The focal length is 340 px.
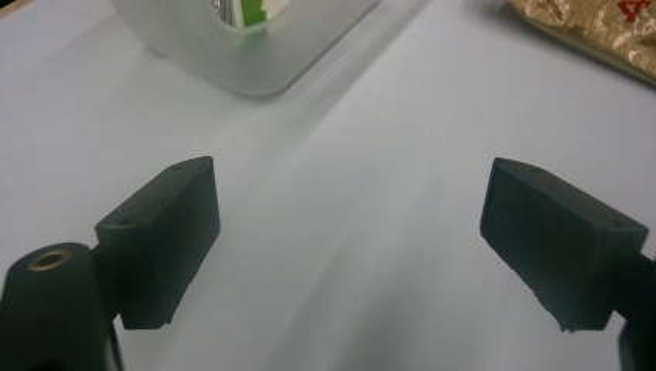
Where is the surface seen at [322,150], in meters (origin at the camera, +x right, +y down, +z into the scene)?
(-0.003, -0.019, 0.181)

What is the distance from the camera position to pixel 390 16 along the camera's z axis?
0.802 ft

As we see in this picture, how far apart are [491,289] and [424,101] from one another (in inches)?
4.36

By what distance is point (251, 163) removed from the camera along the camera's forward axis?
18.0cm

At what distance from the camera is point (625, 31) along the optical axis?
194mm

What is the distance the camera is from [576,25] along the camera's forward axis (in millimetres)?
205

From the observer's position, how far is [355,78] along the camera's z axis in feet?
0.69

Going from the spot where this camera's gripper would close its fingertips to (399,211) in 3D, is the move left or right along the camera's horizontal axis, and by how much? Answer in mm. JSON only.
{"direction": "right", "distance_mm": 29}

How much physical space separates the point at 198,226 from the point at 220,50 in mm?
124

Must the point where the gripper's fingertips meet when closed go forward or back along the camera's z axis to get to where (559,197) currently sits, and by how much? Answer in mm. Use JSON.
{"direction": "back", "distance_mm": 34}

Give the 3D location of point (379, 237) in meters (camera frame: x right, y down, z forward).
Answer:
(0.023, 0.023, 0.152)

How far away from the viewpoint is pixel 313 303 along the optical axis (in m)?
0.14

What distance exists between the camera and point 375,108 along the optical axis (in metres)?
0.20

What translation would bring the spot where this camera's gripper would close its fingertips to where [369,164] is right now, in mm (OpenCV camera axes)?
(16, -6, 67)

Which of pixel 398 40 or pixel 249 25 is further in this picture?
pixel 398 40

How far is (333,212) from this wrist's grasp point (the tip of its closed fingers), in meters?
0.06

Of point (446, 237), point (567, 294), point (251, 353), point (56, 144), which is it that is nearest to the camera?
point (567, 294)

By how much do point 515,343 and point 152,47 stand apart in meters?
0.27

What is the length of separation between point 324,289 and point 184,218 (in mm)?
77

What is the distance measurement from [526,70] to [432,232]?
0.13 m

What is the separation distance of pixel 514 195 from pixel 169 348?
134mm

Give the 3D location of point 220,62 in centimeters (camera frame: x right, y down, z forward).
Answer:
(-6.0, -6.9, 18.7)

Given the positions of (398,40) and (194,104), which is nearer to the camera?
(194,104)

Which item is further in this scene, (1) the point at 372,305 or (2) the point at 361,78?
(2) the point at 361,78

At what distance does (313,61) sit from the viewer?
8.68 inches

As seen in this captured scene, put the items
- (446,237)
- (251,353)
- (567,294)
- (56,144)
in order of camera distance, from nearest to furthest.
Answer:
(567,294) → (251,353) → (446,237) → (56,144)

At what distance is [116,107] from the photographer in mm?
210
